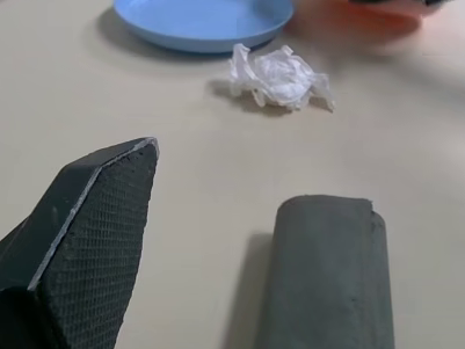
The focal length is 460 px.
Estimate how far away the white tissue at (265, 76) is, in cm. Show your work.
Real size ≈ 8.3 cm
Opposite edges: (230, 76), (327, 78)
Apparent size = √((327 - 230)² + (78 - 76)²) = 97 px
Depth = focal length · real size / apparent size = 460 · 8.3 / 97 = 39.4 cm
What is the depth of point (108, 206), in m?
0.077
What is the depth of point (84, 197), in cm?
7.0
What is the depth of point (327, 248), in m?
0.227
